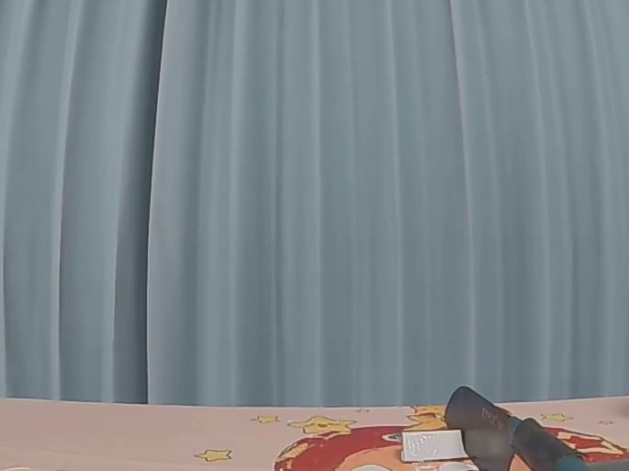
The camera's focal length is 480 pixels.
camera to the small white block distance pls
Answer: 43.5 cm
